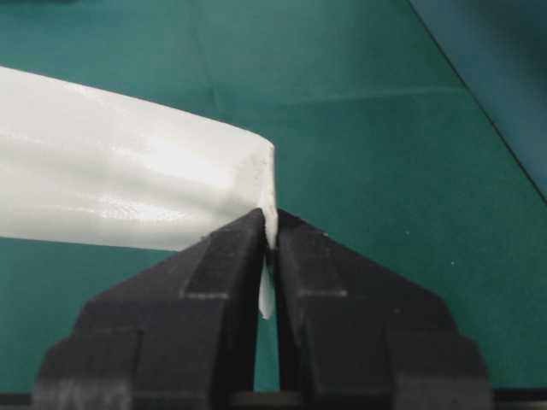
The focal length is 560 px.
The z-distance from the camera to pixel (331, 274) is 0.10 m.
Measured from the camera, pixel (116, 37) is 0.47 m away.
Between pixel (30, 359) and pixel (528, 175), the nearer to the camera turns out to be pixel (30, 359).
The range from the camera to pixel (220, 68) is 0.45 m.
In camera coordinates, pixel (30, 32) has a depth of 0.46 m.
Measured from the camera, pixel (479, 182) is 0.39 m away.
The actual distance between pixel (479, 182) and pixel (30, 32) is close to 0.37 m.
